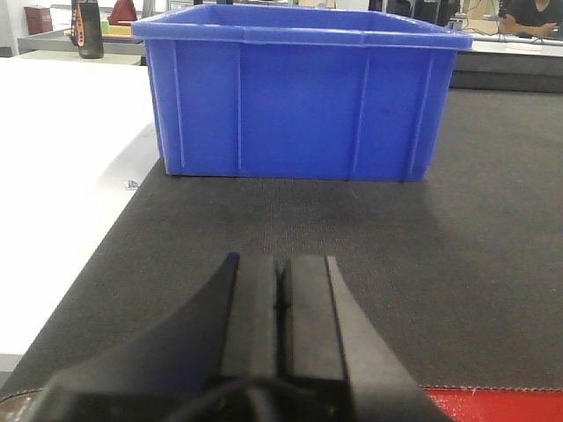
How far off is the surface at [68, 381] from whoever took this picture? Reply in plain English.
It's about 6.1 centimeters away.
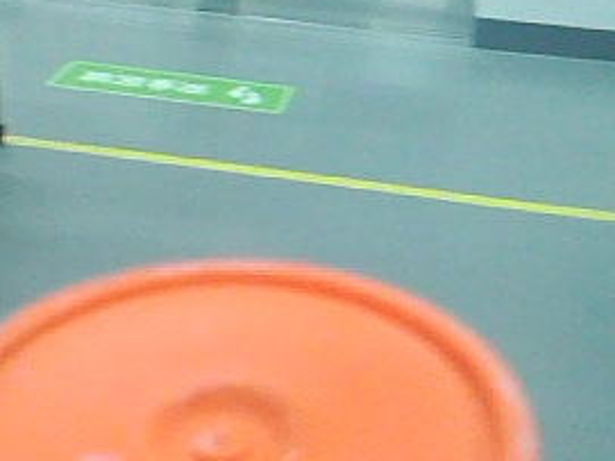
How far off is the surface at [100, 446] from whoever took this picture? Reply in plain English.
It's about 7.7 centimeters away.
